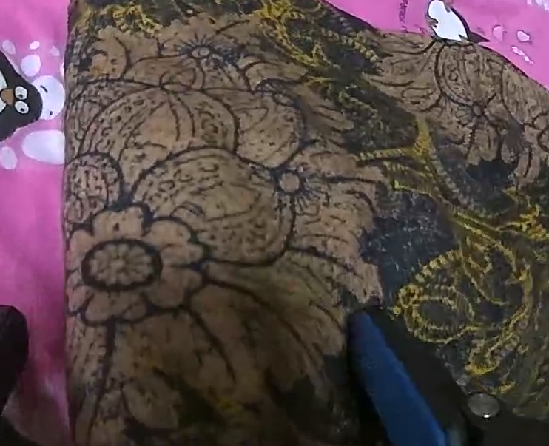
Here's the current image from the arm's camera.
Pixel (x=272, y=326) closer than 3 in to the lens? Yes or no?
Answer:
No
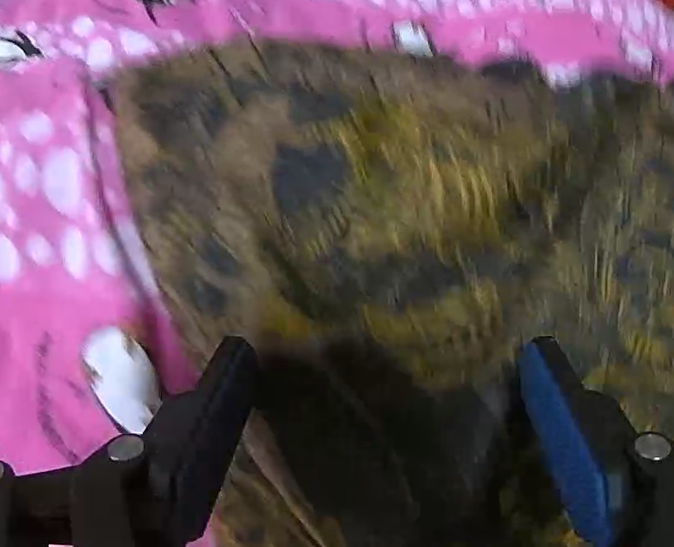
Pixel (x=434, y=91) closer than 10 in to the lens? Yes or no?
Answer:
Yes
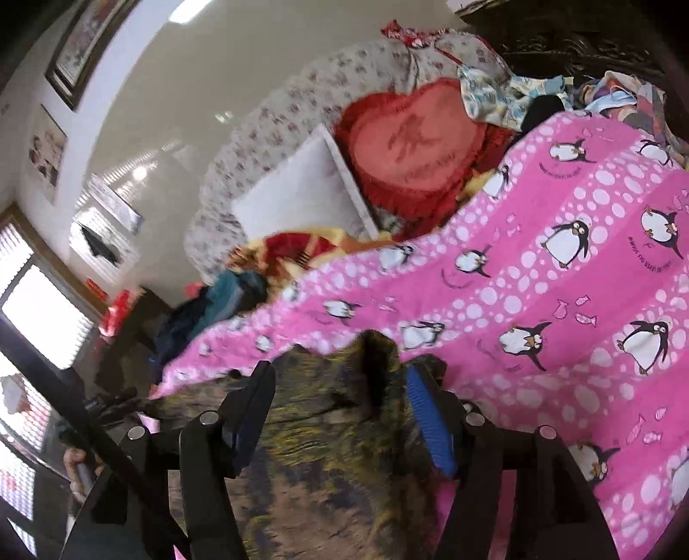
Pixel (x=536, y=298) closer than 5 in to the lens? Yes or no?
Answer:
No
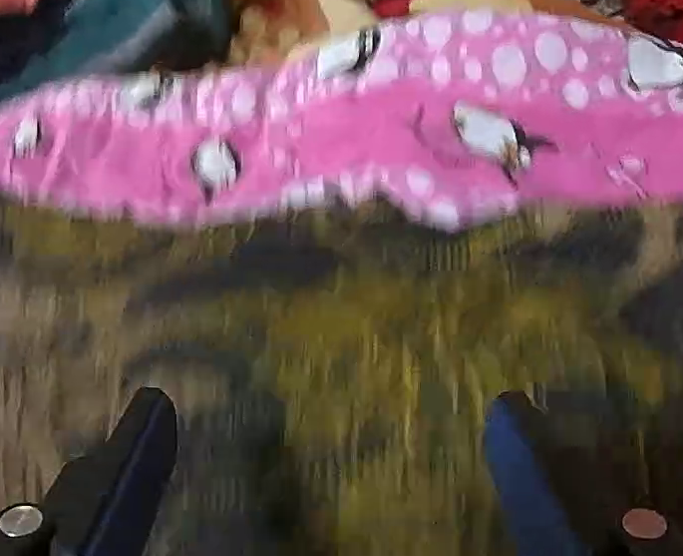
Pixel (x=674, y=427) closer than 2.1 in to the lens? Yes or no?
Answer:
No
